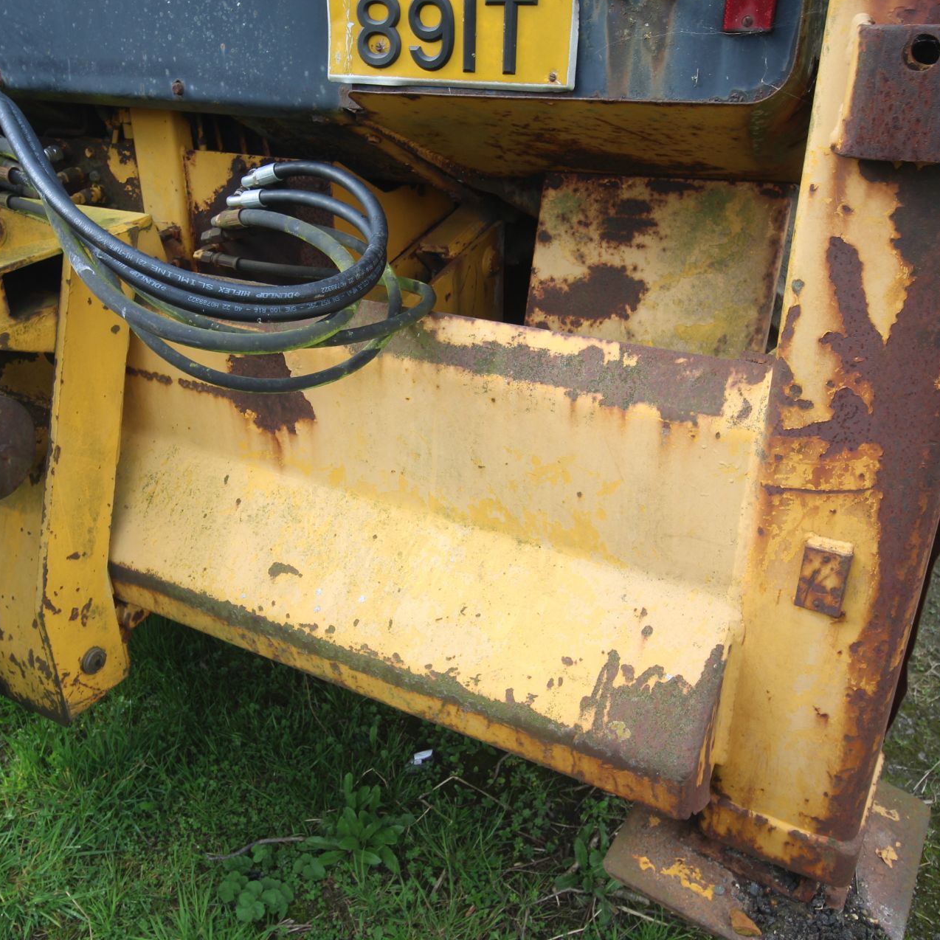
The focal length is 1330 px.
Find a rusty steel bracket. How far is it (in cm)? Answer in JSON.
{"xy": [919, 92], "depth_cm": 111.1}
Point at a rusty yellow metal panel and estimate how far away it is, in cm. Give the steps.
Location: (468, 537)
Edges: (123, 474), (730, 582)
Size in pixels = √((730 - 123)² + (582 - 474)²) = 617 px
True size ≈ 70.4 cm
Depth = focal length · true size / size in pixels = 1330 · 70.4 / 617 = 151.8 cm
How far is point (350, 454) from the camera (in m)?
1.657
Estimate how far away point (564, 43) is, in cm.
133.4
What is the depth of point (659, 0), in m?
1.279
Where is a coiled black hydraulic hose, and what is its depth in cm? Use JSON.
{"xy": [178, 277], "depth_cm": 140.8}
